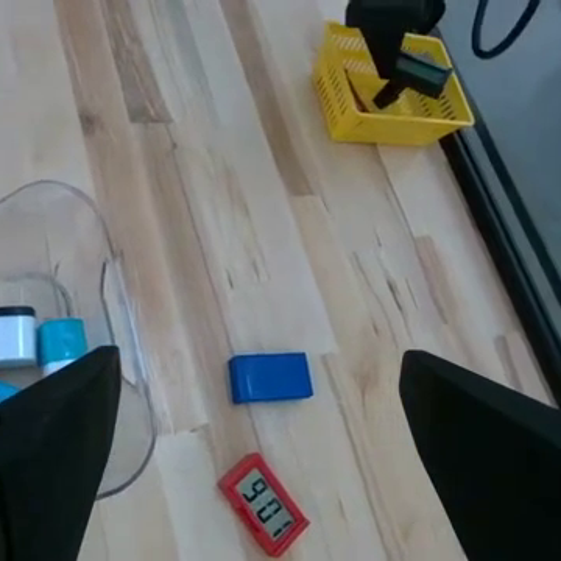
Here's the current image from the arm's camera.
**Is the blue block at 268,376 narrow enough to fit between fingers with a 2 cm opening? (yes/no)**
no

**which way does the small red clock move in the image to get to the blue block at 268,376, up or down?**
up

